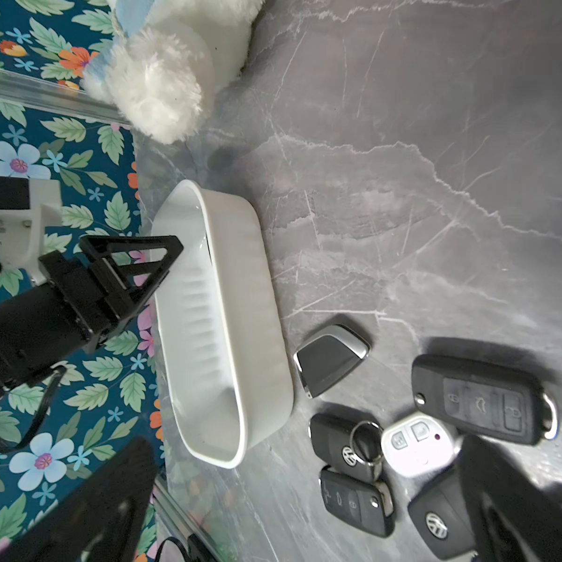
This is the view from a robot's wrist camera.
1. If this photo were printed on thin paper and viewed through the back against a light, would the small car key seen at column 493, row 401 appear to the right or left of the black key fob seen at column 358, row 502?
left
2. If a text caption were centered exactly between the white plush bear and the small car key seen at column 493, row 401, on which side of the caption would the white plush bear be: left or right?
left
3. If this photo were printed on thin paper and viewed from the back against a light, which side would the white plush bear be on, right or left?
right
